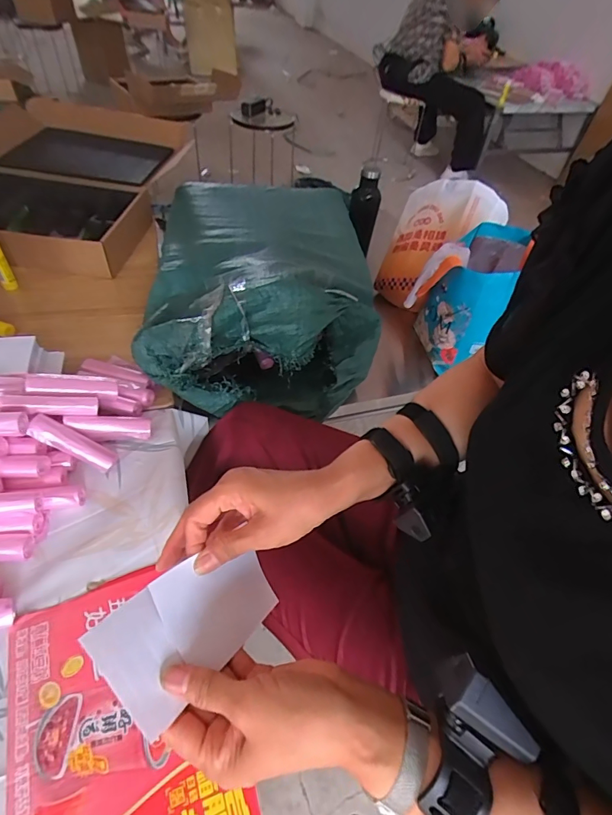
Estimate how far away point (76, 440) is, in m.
0.579
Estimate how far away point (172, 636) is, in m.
0.325
